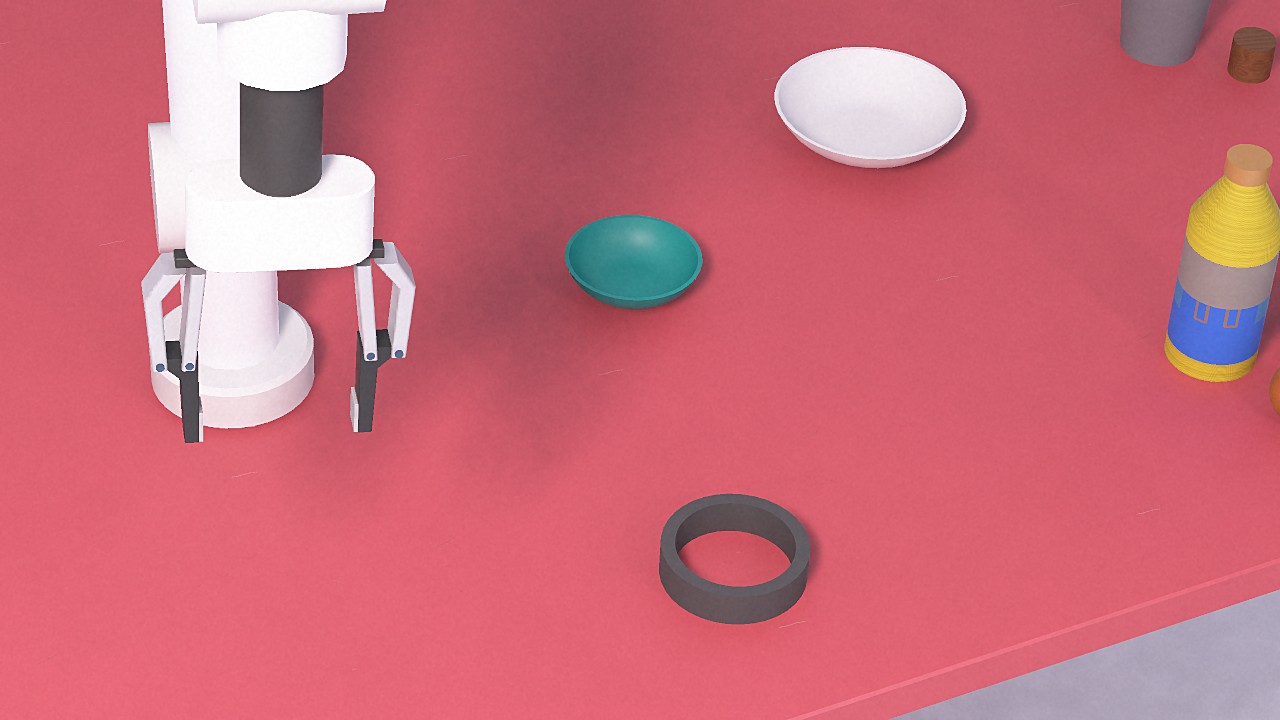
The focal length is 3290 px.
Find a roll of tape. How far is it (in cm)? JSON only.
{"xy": [734, 598], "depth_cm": 202.4}
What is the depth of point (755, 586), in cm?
203.1
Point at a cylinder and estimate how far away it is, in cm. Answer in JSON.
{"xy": [1251, 55], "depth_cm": 249.5}
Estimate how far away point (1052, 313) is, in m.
2.287
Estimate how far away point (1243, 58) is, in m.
2.500
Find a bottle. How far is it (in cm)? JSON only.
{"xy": [1226, 271], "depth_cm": 217.8}
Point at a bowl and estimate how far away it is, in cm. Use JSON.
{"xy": [870, 106], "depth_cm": 245.9}
